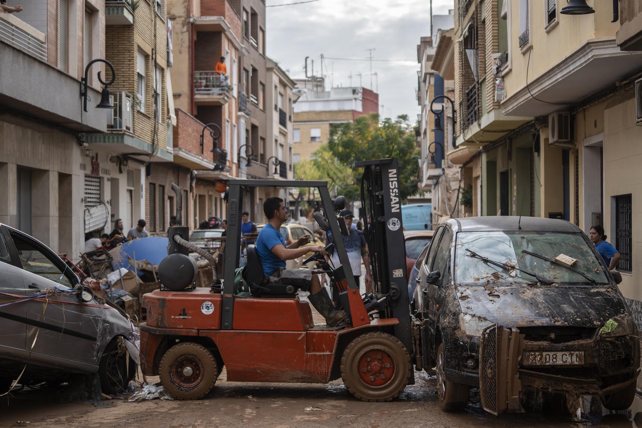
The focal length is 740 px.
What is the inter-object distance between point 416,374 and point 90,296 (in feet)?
12.9

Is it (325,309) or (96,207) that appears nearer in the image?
(325,309)

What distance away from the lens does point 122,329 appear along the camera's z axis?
7824 mm

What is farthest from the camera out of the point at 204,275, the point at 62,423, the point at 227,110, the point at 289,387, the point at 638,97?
the point at 227,110

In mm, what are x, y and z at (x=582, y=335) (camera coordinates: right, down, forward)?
(2178, 1010, 6207)

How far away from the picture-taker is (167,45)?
2631 cm

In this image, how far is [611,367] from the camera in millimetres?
6125

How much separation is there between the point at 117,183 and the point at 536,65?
13.4 m

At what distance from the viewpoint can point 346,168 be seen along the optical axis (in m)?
68.9

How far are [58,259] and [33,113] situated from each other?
860cm

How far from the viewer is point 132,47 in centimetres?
2158

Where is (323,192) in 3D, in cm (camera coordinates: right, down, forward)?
(2, -21, 734)

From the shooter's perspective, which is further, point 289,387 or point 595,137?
point 595,137

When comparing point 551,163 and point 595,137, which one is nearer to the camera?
point 595,137

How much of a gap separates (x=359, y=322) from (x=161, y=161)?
20152mm

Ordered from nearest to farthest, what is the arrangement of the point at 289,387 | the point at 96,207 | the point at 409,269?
the point at 289,387, the point at 409,269, the point at 96,207

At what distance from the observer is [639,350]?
6.32 meters

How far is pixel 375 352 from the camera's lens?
719cm

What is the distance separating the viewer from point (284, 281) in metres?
7.41

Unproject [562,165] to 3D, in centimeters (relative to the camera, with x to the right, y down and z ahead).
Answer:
(523, -105, 1611)

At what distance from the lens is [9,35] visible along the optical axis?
44.2 feet

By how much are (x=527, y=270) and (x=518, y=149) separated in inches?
499

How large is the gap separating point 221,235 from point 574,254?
46.4 feet
